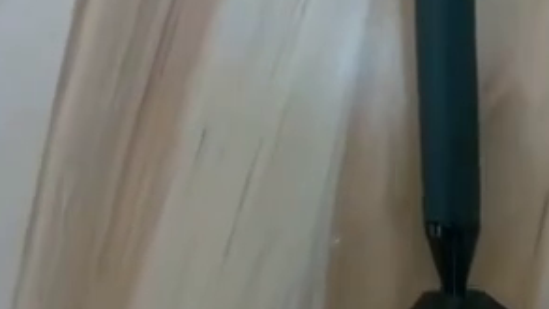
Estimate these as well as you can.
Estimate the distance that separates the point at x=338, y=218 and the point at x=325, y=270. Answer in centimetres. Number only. 0.8
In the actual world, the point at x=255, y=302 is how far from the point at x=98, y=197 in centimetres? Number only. 2.5
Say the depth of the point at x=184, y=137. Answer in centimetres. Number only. 8.4
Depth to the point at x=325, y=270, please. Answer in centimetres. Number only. 8.5
